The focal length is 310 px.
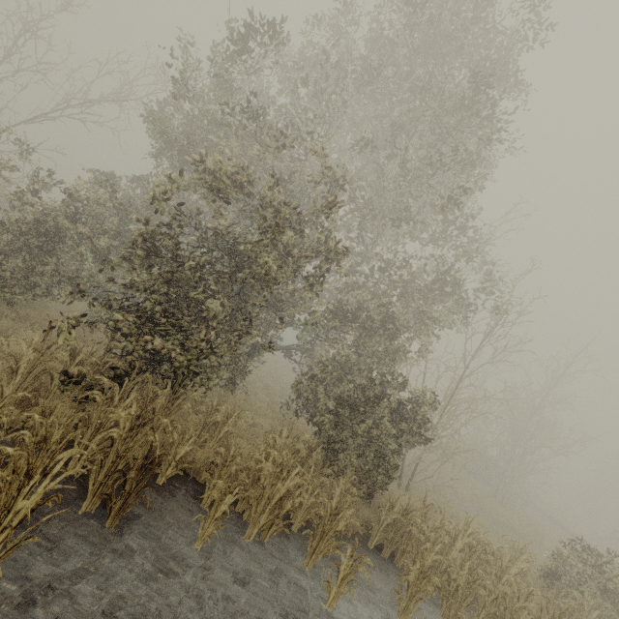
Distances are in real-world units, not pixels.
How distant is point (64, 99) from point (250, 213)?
14354mm

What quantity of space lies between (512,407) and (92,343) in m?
29.1

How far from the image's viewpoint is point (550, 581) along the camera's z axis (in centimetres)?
1039

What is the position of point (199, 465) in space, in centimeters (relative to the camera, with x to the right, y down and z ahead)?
(-246, 351, 695)

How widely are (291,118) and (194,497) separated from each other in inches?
500

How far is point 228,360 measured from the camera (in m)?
10.6

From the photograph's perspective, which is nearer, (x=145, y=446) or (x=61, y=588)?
(x=61, y=588)

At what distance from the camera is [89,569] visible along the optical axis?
400 cm

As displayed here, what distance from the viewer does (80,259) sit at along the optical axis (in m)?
10.1

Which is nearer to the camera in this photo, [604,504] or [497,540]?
[497,540]

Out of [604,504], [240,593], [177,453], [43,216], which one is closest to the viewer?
[240,593]

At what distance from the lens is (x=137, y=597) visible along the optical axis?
399cm

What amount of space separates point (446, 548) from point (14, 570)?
8091mm

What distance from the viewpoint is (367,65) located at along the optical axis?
10.2 m

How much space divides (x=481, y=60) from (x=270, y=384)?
18272 millimetres

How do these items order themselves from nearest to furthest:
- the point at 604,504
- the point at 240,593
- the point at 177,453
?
the point at 240,593 < the point at 177,453 < the point at 604,504

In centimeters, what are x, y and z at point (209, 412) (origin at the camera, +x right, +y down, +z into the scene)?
(-260, 267, 802)

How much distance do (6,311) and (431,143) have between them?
1388 centimetres

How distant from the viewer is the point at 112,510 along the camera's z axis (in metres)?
4.68

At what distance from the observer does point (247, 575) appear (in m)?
5.22

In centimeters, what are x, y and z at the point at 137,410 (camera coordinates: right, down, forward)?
(-309, 182, 558)

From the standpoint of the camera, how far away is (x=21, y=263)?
951 cm

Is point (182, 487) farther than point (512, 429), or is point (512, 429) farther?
point (512, 429)
